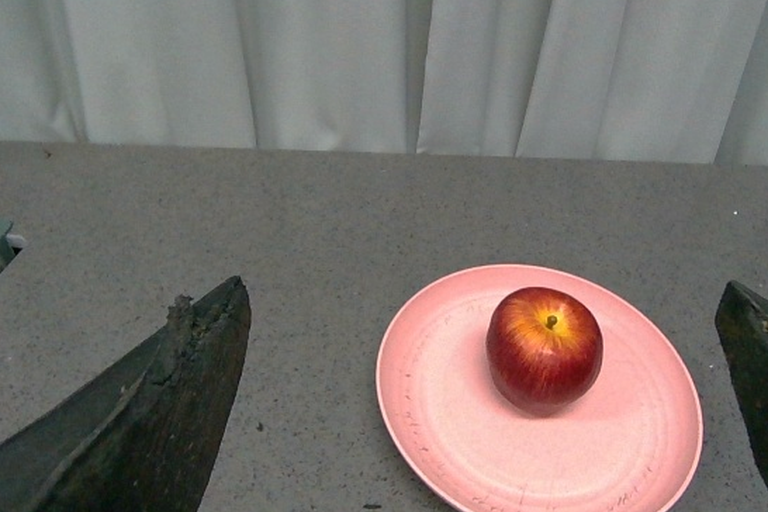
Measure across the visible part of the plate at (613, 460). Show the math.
Actual size ≈ 22.3 cm
Opposite edges: (377, 394), (696, 394)
Size in pixels = 696 − 377 = 319 px
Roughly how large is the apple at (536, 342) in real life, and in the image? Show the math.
Actual size ≈ 7.8 cm
Opposite edges: (499, 305), (585, 392)
Size in pixels = √((585 − 499)² + (392 − 305)²) = 122 px
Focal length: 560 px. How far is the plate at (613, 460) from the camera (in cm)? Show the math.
Depth = focal length × actual size / size in pixels = 560 × 22.3 / 319 = 39.1 cm
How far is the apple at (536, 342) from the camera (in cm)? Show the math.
Depth = focal length × actual size / size in pixels = 560 × 7.8 / 122 = 35.8 cm
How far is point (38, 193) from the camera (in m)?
0.592
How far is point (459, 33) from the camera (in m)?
0.615
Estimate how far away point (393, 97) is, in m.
0.663
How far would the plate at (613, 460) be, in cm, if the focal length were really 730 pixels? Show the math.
Depth = focal length × actual size / size in pixels = 730 × 22.3 / 319 = 51.0 cm
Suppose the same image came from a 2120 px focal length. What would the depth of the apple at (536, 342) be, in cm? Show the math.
Depth = focal length × actual size / size in pixels = 2120 × 7.8 / 122 = 135.5 cm
